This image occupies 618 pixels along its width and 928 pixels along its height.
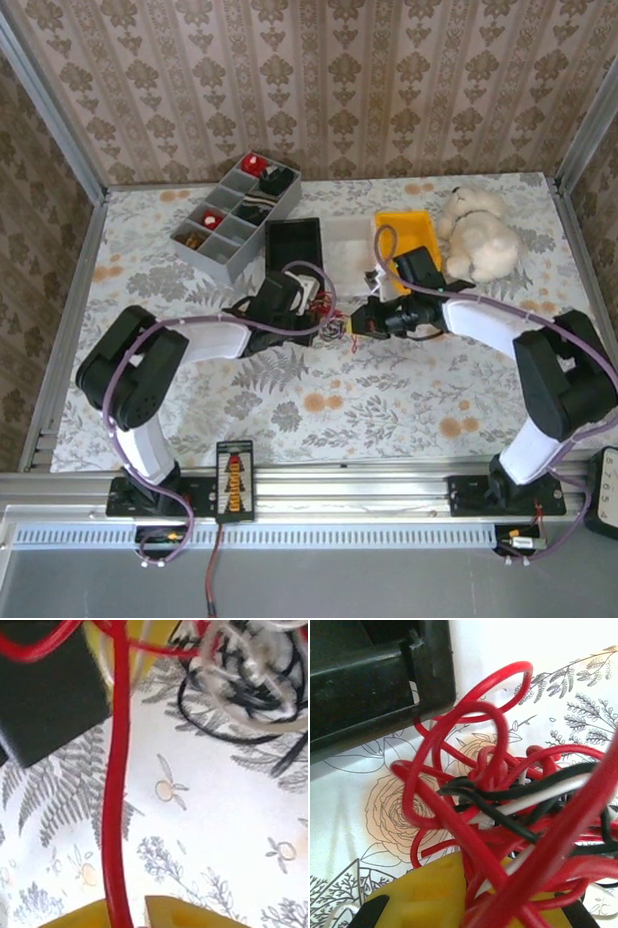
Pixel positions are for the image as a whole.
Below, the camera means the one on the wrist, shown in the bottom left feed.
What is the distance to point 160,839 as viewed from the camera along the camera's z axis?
205 mm

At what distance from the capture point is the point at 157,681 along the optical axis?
0.191 m

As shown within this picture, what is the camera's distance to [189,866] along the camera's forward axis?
19.6 cm

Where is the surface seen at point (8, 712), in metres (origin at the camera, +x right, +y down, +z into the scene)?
(-0.038, -0.016, 0.136)

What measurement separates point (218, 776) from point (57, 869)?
0.116 m

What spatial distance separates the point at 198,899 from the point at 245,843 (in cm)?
3.3

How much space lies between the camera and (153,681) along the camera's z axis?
0.193m

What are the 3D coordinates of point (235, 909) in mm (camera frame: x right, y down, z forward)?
(27, 45, 185)

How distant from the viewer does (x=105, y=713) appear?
5.74 inches

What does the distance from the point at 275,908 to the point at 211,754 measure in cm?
5.3

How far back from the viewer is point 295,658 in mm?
151

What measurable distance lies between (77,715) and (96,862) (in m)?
0.108

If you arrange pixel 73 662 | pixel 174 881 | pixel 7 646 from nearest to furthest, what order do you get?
pixel 7 646
pixel 73 662
pixel 174 881

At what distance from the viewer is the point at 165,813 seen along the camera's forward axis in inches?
7.89

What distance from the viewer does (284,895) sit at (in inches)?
6.67

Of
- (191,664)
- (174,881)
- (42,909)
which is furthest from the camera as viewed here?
(42,909)

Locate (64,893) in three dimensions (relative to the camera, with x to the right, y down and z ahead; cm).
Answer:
(-4.4, 5.7, 25.9)

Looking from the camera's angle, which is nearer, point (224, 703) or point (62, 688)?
point (62, 688)

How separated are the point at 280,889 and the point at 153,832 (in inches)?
2.20

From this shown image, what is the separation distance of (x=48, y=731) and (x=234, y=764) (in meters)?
0.063

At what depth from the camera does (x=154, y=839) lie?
0.207m

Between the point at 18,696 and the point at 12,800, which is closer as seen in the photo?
the point at 18,696
